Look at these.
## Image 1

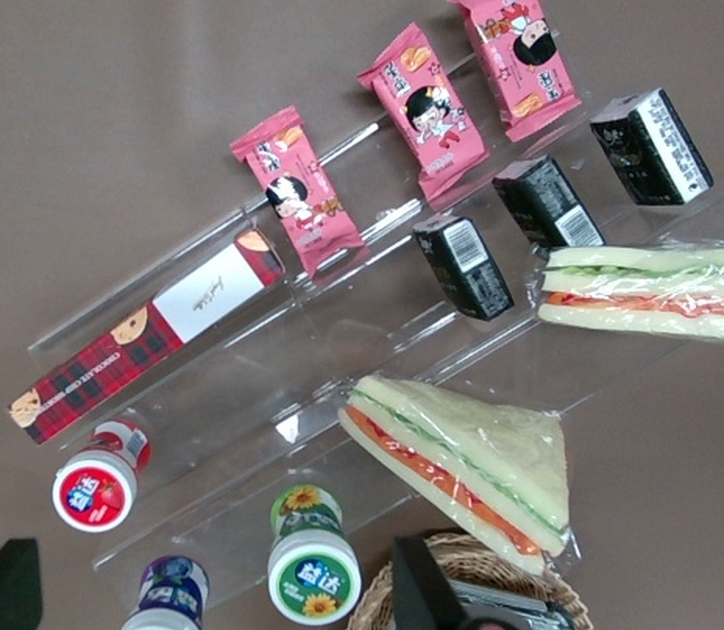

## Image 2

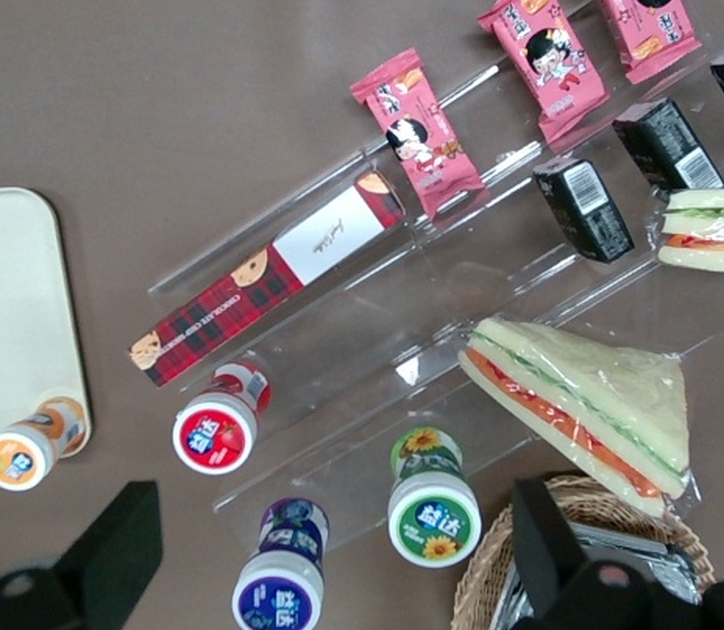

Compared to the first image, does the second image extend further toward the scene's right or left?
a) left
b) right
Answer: a
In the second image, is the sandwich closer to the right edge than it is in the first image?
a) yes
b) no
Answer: a
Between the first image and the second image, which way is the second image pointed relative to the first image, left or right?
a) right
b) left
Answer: b
